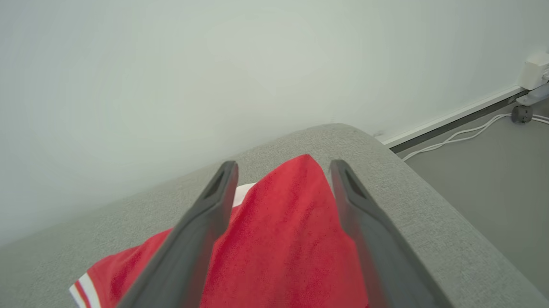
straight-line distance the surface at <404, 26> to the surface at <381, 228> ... 0.471 meters
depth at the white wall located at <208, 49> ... 0.363 meters
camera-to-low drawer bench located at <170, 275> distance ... no low drawer bench in this image
